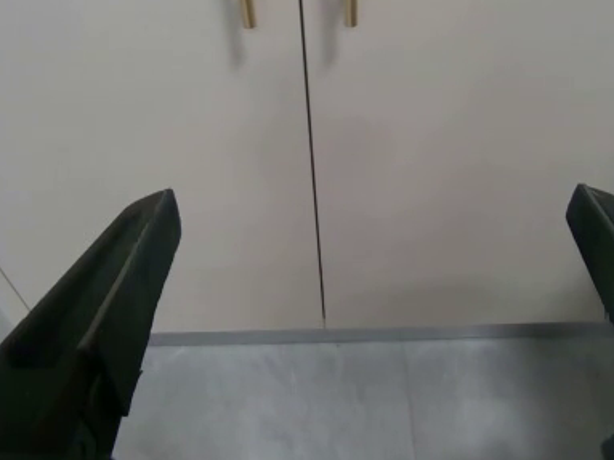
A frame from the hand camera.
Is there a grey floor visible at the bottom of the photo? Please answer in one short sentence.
Yes, a grey floor is visible at the bottom of the photo.
11 in — is the cabinet doors located at (470, 111) closer than that to the camera? (Y/N)
N
How distant is pixel (398, 347) from the cabinet doors located at (470, 111), in inches?
17.6
Give the depth of pixel (167, 76) relative to the camera. In inches, please.
18.3
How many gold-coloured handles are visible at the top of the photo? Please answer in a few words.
Two handles.
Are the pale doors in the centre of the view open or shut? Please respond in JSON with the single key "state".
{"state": "shut"}
